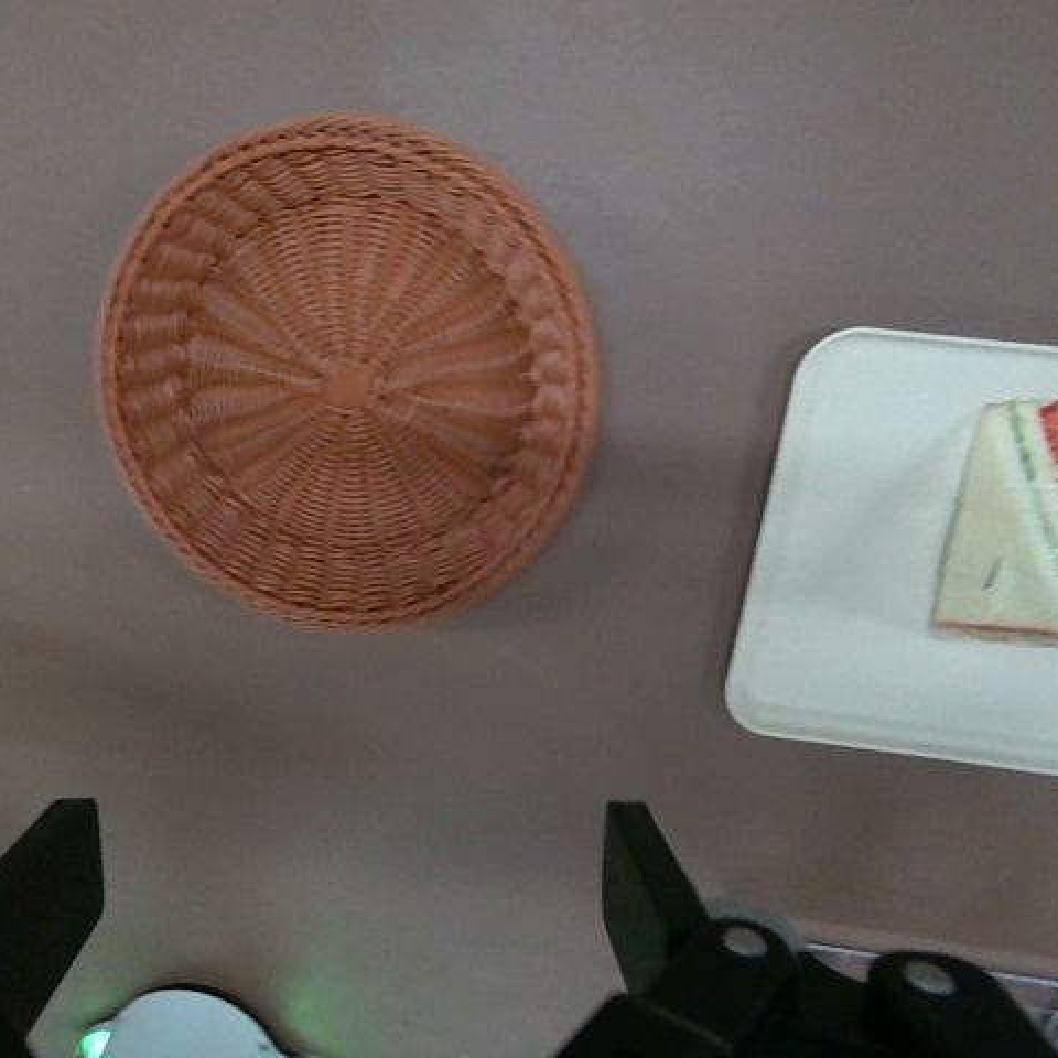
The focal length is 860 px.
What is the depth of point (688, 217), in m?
0.49
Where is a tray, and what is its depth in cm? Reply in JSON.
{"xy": [840, 662], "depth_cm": 55.1}
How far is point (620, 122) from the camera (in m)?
0.48
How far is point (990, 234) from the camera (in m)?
0.47
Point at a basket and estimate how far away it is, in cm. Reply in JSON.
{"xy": [351, 353], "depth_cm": 52.2}
